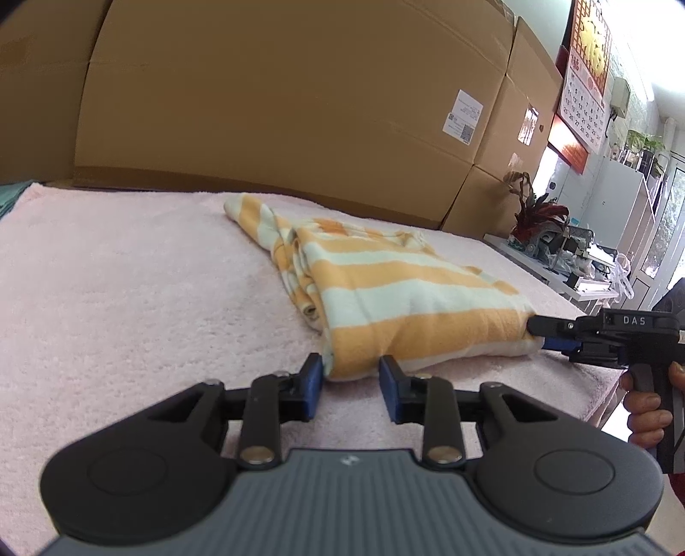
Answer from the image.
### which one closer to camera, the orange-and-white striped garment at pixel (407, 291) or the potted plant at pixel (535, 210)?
the orange-and-white striped garment

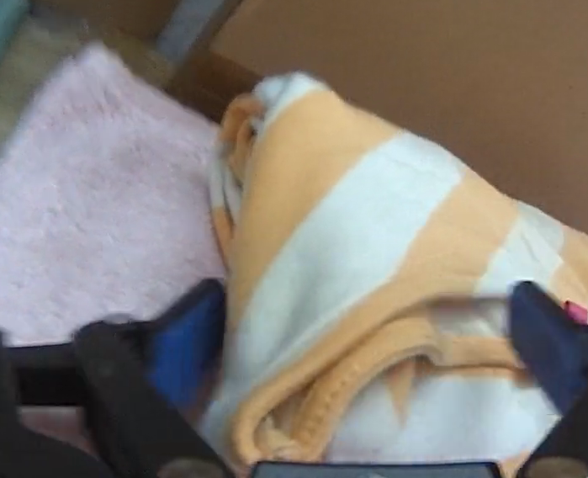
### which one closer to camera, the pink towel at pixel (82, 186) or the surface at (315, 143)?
the surface at (315, 143)

